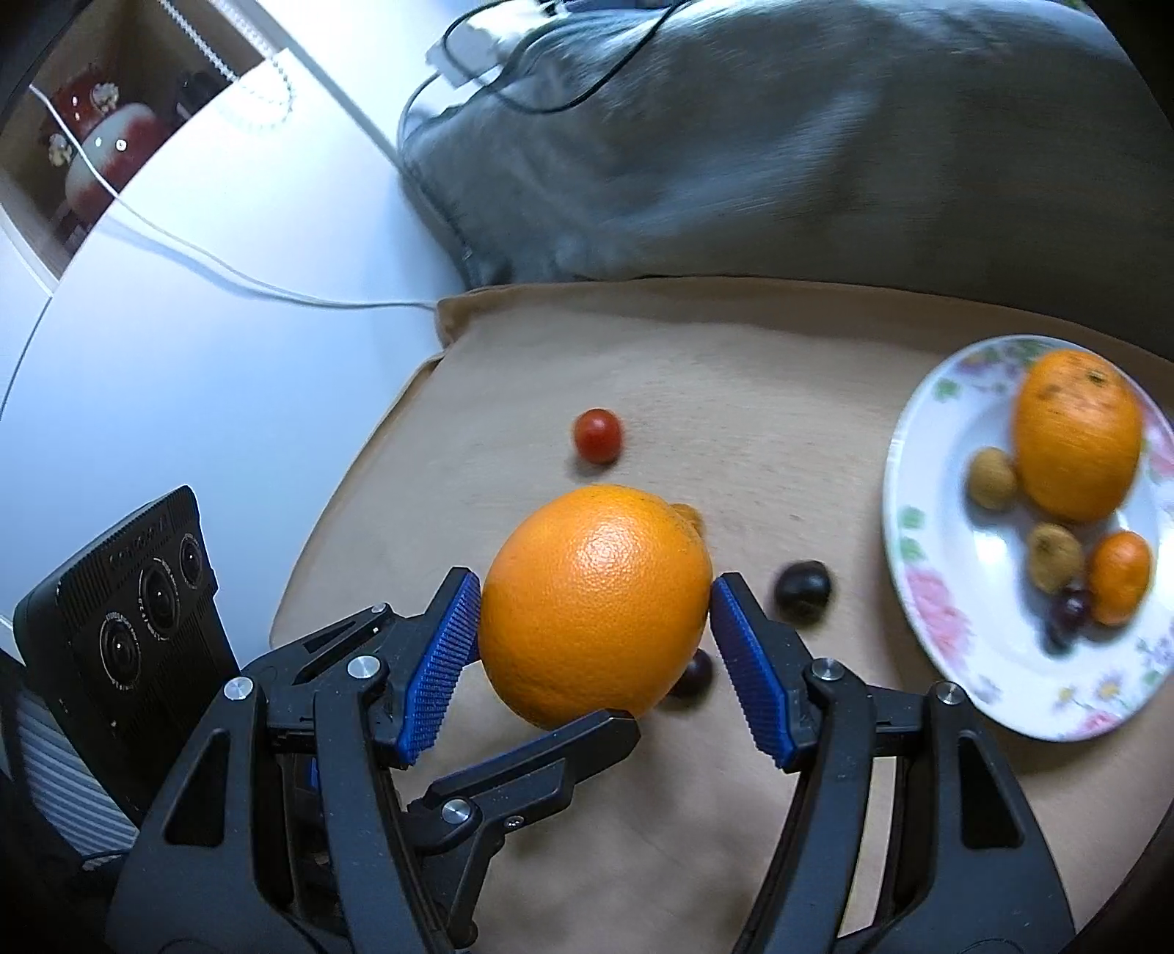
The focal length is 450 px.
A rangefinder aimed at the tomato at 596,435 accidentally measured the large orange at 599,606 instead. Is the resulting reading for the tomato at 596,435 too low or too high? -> too low
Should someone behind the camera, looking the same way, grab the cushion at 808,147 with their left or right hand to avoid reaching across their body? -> right
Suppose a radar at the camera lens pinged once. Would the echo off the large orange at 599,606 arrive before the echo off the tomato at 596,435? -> yes
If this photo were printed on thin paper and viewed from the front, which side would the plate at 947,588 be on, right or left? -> right
